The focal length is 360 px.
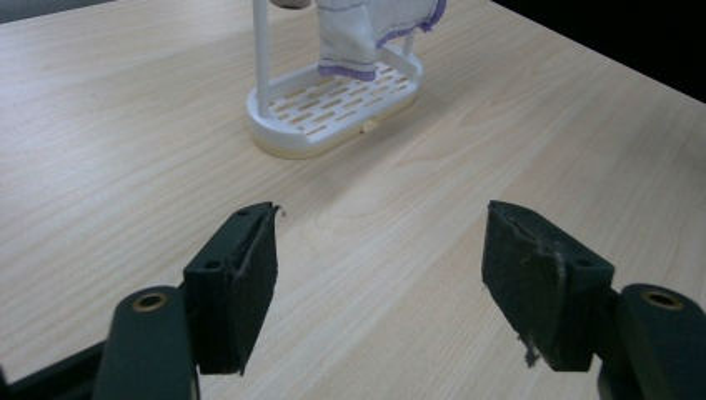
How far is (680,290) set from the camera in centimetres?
24.0

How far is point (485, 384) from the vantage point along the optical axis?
18.5cm

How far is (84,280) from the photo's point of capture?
0.187m

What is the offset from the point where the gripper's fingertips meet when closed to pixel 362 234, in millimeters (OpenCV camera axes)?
(-4, 14, 118)

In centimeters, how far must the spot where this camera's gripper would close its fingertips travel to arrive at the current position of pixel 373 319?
10.2

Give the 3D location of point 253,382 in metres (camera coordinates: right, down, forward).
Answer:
(-0.047, 0.086, 0.170)

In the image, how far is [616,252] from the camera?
0.252 meters

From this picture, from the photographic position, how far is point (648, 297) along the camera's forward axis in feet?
0.204

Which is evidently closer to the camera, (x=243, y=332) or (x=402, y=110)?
(x=243, y=332)

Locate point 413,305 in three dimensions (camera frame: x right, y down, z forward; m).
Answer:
(0.035, 0.060, 0.206)

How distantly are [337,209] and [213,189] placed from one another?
82 millimetres

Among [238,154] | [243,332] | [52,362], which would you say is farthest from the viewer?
[238,154]

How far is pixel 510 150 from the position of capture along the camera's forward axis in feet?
1.002

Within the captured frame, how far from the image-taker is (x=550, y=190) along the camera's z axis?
28.2 centimetres

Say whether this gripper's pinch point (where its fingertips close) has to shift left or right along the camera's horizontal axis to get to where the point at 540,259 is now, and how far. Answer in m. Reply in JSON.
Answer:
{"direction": "right", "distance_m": 0.030}

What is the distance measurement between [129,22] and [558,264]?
16.37 inches

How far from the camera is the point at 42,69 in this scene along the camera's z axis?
0.933 feet

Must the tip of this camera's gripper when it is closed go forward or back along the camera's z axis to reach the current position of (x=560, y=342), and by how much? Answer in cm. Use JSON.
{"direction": "back", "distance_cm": 4.3}

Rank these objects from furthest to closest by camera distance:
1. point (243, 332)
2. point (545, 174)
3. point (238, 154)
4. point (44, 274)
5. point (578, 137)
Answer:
1. point (578, 137)
2. point (545, 174)
3. point (238, 154)
4. point (44, 274)
5. point (243, 332)

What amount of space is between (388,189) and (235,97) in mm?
149

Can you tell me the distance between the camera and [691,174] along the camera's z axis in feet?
1.049

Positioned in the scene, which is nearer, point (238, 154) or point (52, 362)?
point (52, 362)

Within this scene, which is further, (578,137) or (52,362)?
(578,137)

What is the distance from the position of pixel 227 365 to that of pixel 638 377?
0.069 metres

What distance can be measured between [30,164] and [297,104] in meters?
0.178

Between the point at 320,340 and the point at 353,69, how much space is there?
0.505ft

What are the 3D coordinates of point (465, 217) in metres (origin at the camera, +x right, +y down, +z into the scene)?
(0.078, 0.012, 0.252)
